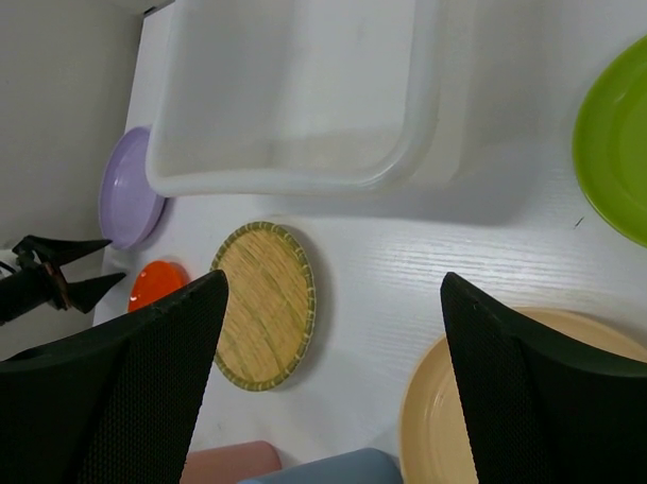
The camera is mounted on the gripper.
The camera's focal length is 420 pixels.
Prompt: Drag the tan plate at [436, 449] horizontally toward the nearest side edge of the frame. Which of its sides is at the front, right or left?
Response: right

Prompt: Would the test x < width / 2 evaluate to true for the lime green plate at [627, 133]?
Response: no

